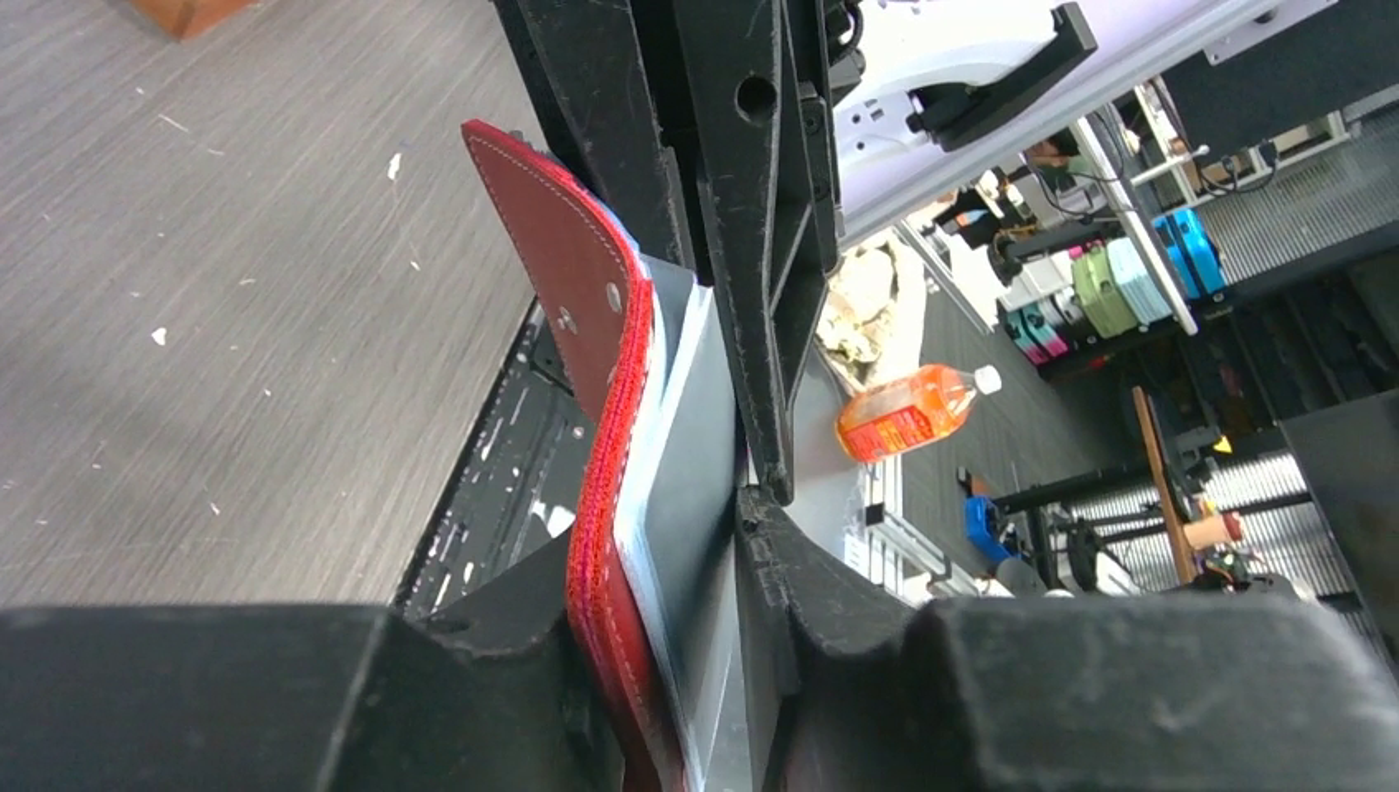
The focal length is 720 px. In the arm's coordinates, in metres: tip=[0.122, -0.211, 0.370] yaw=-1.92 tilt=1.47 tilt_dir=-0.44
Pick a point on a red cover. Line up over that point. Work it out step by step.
Red cover: at (566, 230)
Going straight down, the gripper lands at: (216, 696)
Offset right in the picture ≈ -0.045 m (as if seen from straight overhead; perspective puts the point's pixel right of the landing spot)
Offset up in the picture ≈ 0.033 m
Picture right, in the arm's axes = (cos(yaw), sin(yaw)) = (cos(-1.92), sin(-1.92)) = (-0.342, -0.940)
Picture up, in the arm's axes = (-sin(yaw), cos(yaw)) = (0.940, -0.342)
Move = offset right × picture right + offset up × picture up = -0.045 × (-0.342, -0.940) + 0.033 × (0.940, -0.342) = (0.046, 0.031) m
Target = tip + move = (0.122, -0.211) + (0.046, 0.031) = (0.168, -0.180) m
Length of the move = √(0.046² + 0.031²) = 0.055 m
Already lined up (within 0.02 m)? 0.055 ≥ 0.02, so no
